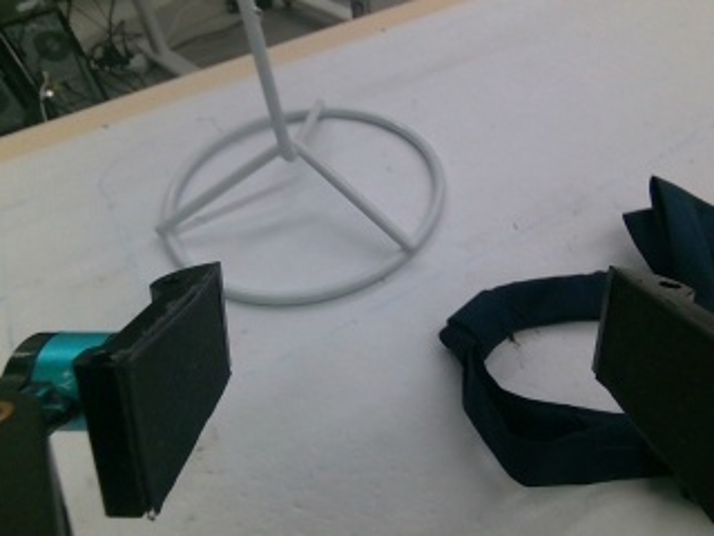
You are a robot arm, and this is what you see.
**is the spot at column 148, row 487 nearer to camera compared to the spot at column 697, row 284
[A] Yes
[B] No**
[A] Yes

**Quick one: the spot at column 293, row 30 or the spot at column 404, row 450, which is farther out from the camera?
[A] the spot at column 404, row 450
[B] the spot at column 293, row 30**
[B] the spot at column 293, row 30

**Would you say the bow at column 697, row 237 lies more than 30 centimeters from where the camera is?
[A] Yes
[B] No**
[B] No

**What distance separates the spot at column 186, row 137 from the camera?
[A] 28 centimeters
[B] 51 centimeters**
[A] 28 centimeters

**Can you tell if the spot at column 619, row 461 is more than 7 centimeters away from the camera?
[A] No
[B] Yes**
[B] Yes

